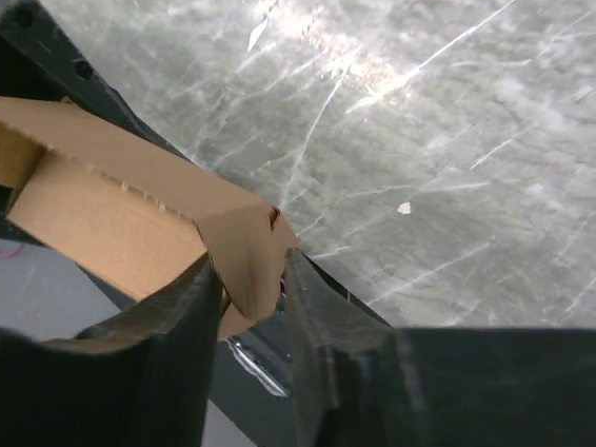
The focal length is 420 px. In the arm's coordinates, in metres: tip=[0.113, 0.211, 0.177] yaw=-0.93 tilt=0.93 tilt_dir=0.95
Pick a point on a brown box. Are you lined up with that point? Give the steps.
Brown box: at (110, 199)
Spot straight below the gripper: (252, 258)
Error right in the picture: about -0.066 m
Error up in the picture: about 0.022 m
Picture right, in the arm's axes = (cos(yaw), sin(yaw)) = (cos(-0.93), sin(-0.93)) = (0.598, -0.802)
Picture up, in the arm's axes = (-sin(yaw), cos(yaw)) = (0.802, 0.598)
Move = error right * picture right + error up * picture up = -0.066 * (0.598, -0.802) + 0.022 * (0.802, 0.598) = (-0.022, 0.066) m
New position = tip + move = (0.113, 0.211) + (-0.022, 0.066) = (0.091, 0.277) m
Length of the move = sqrt((-0.022)^2 + 0.066^2) = 0.070 m
Lined up (within 0.02 m)? 0.070 >= 0.02, so no
